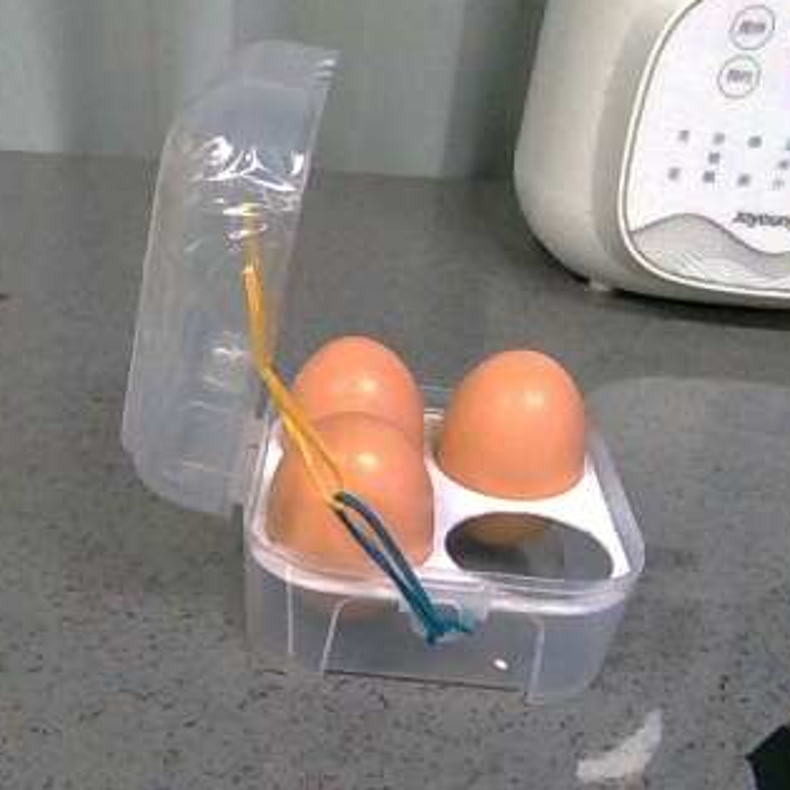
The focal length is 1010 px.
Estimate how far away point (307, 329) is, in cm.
45.1
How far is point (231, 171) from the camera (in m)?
0.19
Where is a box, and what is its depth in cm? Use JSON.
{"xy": [540, 605], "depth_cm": 23.1}
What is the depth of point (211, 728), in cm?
23.6
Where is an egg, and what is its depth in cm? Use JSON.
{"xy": [354, 374], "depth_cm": 26.8}
